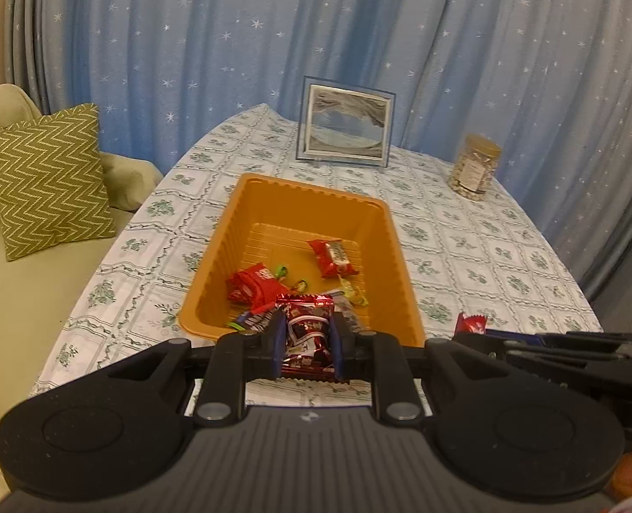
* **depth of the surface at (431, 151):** 37.5 inches
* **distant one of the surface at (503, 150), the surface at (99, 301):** the surface at (503, 150)
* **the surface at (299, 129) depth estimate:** 24.0 inches
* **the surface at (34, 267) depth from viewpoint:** 25.4 inches
